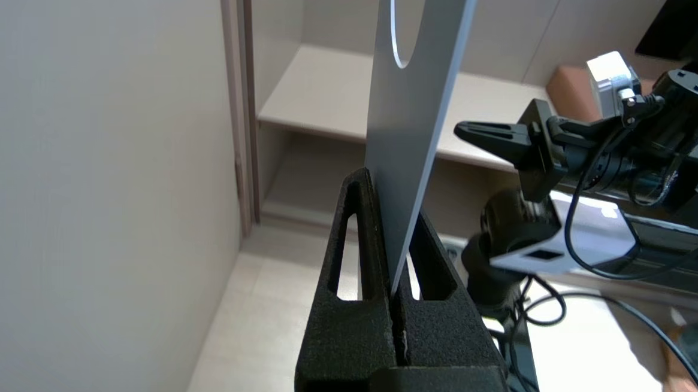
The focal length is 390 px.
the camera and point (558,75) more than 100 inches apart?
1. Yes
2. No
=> 2.
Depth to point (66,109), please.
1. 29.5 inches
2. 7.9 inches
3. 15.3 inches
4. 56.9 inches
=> 3.
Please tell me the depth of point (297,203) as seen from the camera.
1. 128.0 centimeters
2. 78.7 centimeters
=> 1.
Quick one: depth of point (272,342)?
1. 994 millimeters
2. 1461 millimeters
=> 1.
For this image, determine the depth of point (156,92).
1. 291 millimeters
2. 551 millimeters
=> 2.
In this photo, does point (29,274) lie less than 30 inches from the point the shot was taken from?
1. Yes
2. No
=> 1.
